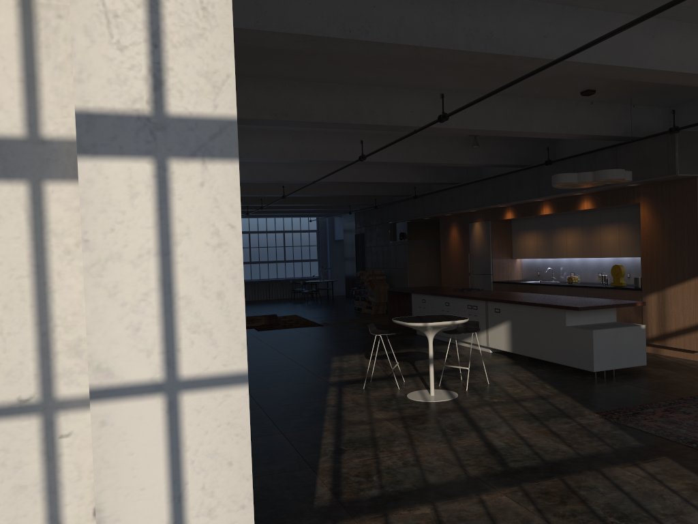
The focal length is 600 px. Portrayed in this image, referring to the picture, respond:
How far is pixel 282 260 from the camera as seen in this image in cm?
2682

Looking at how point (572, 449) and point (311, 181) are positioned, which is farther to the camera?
point (311, 181)

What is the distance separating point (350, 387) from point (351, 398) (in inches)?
24.3

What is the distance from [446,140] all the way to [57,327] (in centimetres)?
1060

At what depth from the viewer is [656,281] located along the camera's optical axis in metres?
9.54

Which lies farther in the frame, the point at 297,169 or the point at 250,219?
the point at 250,219

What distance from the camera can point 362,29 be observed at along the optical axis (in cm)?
484

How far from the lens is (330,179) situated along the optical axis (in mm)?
13809

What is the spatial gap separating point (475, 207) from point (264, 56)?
7.83m

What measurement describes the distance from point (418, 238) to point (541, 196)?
21.2 ft

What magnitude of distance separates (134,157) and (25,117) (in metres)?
0.32

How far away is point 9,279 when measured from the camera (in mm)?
1592

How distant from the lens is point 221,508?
167 centimetres

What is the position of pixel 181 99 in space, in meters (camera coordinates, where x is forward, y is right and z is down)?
(1.61, -0.52, -0.47)

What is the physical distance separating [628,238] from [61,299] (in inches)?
419

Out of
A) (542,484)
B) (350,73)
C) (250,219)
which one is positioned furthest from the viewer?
(250,219)

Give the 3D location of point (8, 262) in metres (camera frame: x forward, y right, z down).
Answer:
(1.59, -0.96, -0.03)

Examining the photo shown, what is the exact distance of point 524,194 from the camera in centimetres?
1187

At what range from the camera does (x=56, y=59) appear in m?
1.62

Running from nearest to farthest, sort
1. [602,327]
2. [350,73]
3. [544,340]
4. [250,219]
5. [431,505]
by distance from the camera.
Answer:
[431,505], [350,73], [602,327], [544,340], [250,219]

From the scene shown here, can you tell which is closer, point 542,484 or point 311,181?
point 542,484

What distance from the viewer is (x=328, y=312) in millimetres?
18969

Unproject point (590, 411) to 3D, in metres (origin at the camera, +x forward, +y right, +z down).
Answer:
(6.40, 2.29, 1.45)
